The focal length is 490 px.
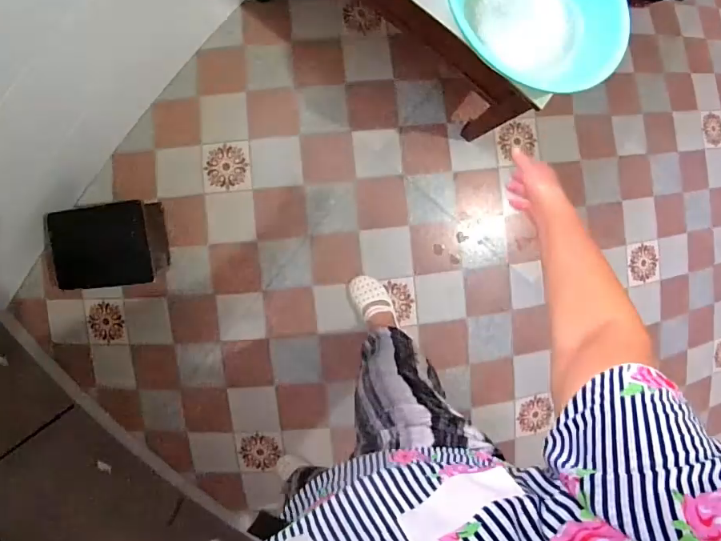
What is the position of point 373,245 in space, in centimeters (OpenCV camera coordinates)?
(3.6, -6.8, 136.9)

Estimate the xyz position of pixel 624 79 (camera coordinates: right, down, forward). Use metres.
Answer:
(0.938, -0.624, 1.447)

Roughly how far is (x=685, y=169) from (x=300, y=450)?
63.63 inches

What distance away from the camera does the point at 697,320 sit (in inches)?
60.05

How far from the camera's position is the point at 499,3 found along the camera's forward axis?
2.718ft

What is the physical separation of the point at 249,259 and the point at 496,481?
115.8 cm

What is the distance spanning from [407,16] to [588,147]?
2.349 ft

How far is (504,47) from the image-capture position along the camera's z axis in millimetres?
835

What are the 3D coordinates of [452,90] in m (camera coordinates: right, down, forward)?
(0.282, -0.535, 1.395)

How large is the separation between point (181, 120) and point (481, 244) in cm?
96.0

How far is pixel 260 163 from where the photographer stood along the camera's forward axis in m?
1.343

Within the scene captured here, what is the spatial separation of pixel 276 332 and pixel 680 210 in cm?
143.1

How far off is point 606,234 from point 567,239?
3.514 feet

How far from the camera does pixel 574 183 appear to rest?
1.421 metres

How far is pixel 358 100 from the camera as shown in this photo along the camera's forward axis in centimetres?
136.5

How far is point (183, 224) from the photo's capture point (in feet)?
4.353

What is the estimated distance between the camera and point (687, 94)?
1475mm

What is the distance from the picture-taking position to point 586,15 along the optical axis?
2.622ft
